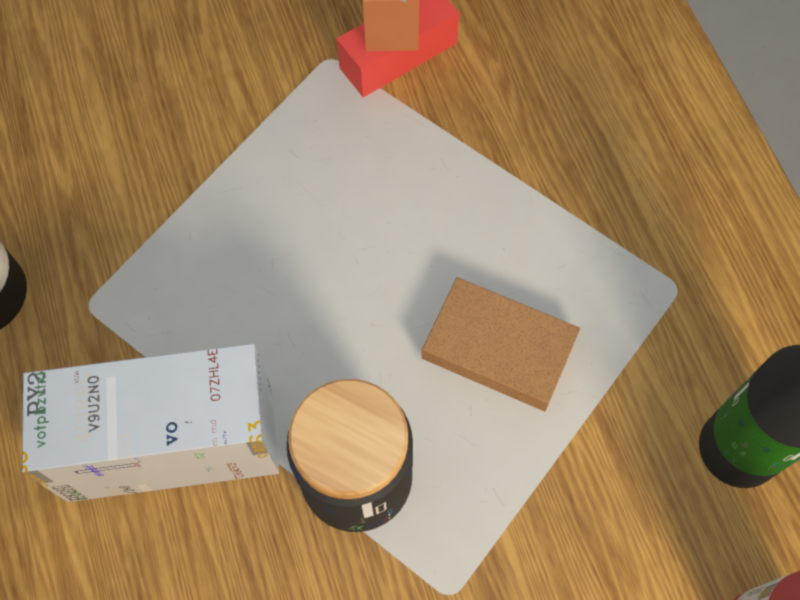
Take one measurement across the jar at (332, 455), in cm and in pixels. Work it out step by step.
Physical span: about 7.9 cm
Opposite edges: (287, 455), (412, 455)
Span in pixels = 412 - 287 = 125 px
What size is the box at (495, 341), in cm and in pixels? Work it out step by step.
Physical span: about 10.0 cm
Opposite edges: (437, 317), (562, 369)
Span in pixels = sqrt((562 - 437)^2 + (369 - 317)^2) = 135 px
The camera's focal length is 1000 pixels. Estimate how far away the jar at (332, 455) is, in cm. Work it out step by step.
Depth = focal length * physical span / span in pixels = 1000 * 7.9 / 125 = 63.2 cm
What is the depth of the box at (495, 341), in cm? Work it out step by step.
Depth = focal length * physical span / span in pixels = 1000 * 10.0 / 135 = 74.1 cm
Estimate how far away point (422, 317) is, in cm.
78.0
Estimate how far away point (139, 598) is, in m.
0.701
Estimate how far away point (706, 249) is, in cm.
80.3
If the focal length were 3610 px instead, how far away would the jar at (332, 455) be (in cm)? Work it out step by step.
Depth = focal length * physical span / span in pixels = 3610 * 7.9 / 125 = 228.2 cm
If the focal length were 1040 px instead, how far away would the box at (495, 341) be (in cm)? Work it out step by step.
Depth = focal length * physical span / span in pixels = 1040 * 10.0 / 135 = 77.0 cm
